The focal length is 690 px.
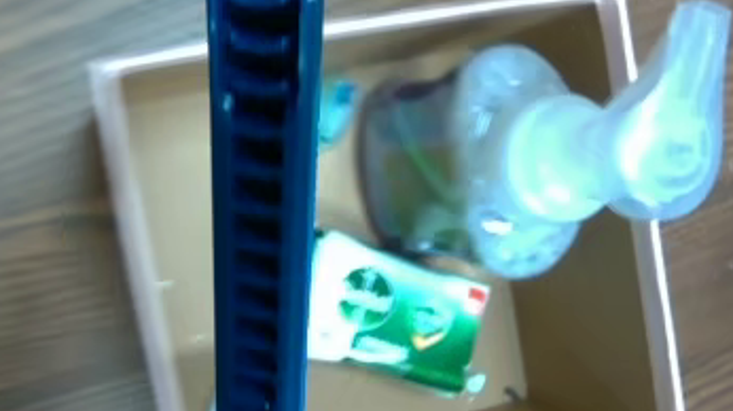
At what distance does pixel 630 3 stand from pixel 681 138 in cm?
23.0

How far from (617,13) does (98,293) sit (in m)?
0.236

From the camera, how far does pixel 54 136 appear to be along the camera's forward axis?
285mm

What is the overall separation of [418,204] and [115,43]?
150 mm

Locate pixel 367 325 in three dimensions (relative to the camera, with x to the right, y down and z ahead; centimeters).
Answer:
(0.0, 5.3, 30.8)

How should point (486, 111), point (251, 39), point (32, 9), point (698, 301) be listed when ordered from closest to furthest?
point (251, 39)
point (486, 111)
point (32, 9)
point (698, 301)

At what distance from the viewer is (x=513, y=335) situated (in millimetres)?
370

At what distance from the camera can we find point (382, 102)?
0.997ft

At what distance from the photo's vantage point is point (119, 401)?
0.297 meters

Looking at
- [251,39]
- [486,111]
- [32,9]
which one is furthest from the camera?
[32,9]

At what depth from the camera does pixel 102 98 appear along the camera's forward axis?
0.197 m

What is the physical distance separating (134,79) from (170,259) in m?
0.114

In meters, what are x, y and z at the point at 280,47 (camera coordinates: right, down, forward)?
(-0.008, -0.014, 0.061)

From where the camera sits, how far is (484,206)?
239 millimetres

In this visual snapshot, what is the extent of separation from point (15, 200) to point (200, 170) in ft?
0.267

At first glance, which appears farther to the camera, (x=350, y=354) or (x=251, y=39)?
(x=350, y=354)

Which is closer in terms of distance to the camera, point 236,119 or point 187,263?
point 236,119

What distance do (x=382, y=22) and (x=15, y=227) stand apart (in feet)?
0.583

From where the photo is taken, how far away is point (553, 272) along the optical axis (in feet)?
1.089

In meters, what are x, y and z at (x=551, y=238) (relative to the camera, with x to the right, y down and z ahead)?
(0.063, 0.012, 0.251)

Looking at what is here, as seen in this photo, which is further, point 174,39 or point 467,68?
point 174,39

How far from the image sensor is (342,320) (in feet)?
0.995

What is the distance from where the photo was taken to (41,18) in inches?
11.13
